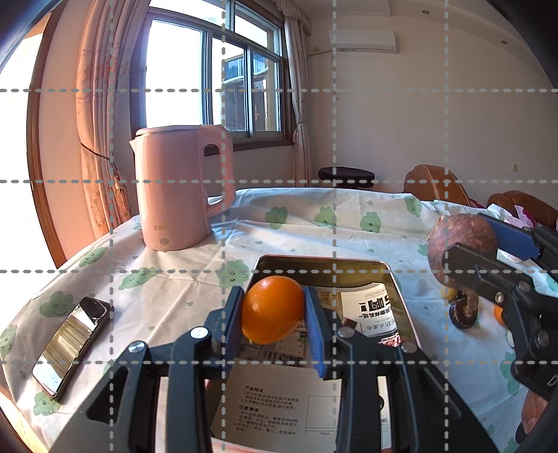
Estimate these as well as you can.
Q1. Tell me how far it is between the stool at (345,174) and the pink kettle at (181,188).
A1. Around 191 cm, point to point.

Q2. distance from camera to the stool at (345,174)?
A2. Roughly 194 cm from the viewpoint.

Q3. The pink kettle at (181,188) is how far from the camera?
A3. 32 cm.

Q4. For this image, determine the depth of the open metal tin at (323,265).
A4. It's about 24 cm away.

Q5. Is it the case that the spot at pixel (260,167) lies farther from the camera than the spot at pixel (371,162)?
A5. no

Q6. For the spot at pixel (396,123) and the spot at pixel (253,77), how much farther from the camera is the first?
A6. Something like 35 cm.

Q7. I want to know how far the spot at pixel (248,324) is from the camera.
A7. About 10 cm.

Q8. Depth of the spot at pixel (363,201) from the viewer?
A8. Looks like 41 cm.

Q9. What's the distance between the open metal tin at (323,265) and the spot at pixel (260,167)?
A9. Roughly 171 cm.

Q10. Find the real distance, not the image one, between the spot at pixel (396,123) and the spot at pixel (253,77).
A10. Somewhere around 161 cm.

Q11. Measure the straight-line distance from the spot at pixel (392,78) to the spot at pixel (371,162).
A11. roughly 110 cm

